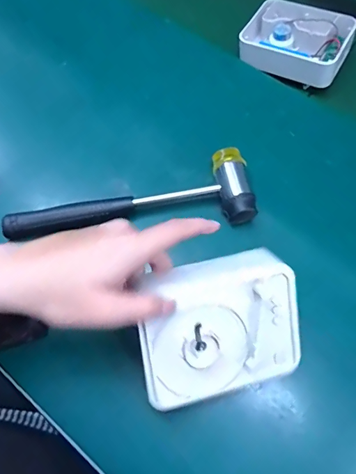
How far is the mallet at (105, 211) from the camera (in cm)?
41.5
